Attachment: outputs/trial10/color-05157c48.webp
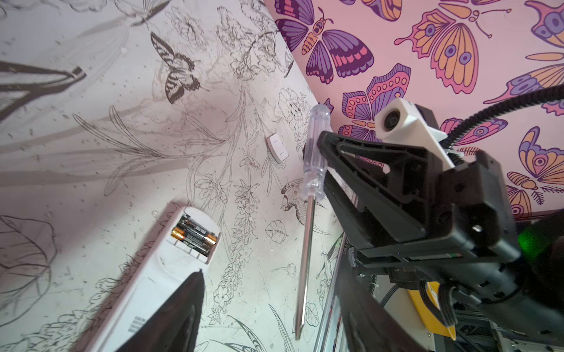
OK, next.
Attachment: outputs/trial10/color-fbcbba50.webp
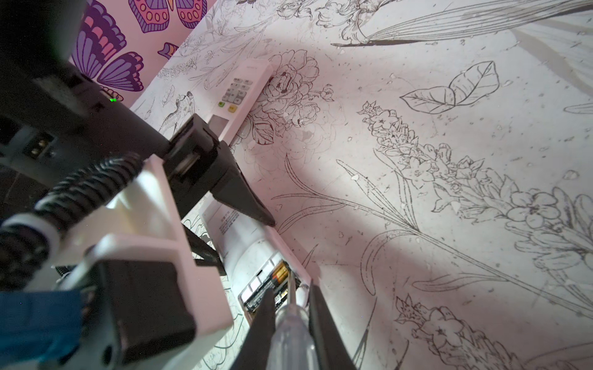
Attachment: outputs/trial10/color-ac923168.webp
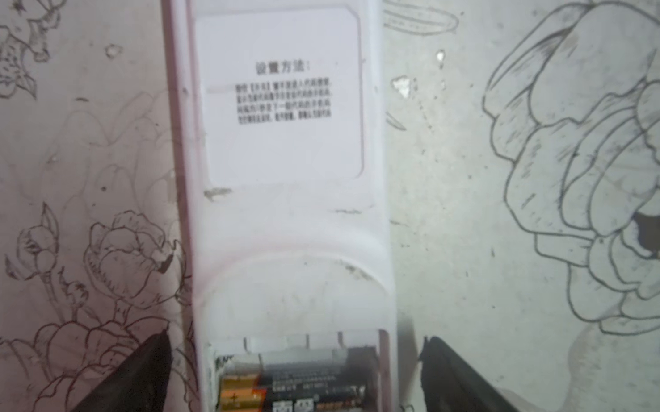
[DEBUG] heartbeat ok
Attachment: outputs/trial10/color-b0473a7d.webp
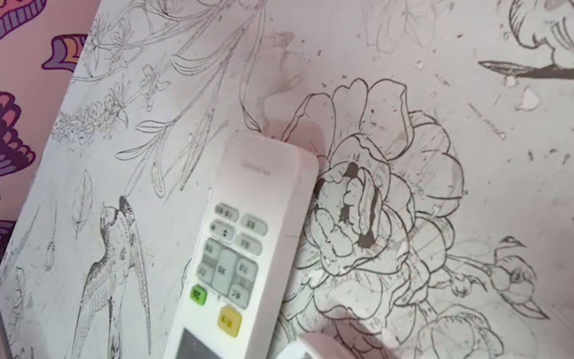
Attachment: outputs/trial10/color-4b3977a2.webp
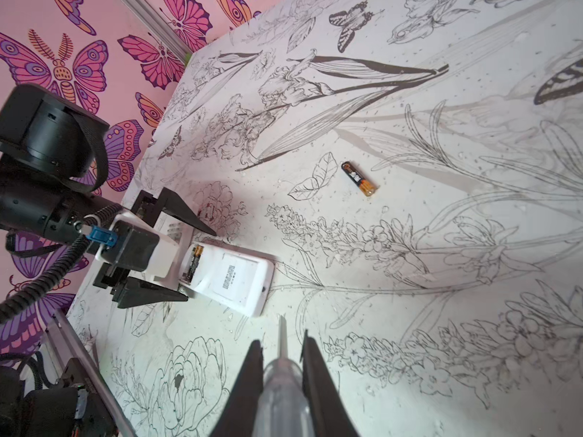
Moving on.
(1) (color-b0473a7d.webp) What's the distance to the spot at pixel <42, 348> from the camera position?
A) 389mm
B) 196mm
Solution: A
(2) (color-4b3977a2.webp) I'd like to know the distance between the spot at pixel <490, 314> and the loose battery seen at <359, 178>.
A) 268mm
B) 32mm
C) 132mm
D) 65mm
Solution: C
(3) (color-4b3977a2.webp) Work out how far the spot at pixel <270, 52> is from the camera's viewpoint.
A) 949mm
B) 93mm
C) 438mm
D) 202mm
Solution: C
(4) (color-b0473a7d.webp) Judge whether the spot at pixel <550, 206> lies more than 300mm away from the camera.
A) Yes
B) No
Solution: B
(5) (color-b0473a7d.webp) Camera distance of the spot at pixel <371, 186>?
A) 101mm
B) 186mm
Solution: B
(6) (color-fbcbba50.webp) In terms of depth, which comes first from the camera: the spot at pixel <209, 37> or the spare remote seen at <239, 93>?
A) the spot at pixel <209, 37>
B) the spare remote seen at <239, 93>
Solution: B
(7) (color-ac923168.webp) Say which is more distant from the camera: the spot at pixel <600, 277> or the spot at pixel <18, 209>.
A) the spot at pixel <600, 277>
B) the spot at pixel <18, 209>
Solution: A
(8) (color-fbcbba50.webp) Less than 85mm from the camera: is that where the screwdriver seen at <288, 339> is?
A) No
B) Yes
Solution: B
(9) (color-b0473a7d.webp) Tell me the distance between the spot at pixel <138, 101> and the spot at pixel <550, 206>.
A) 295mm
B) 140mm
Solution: A
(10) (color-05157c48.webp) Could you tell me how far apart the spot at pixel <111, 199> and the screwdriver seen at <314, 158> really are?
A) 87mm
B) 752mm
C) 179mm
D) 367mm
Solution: C
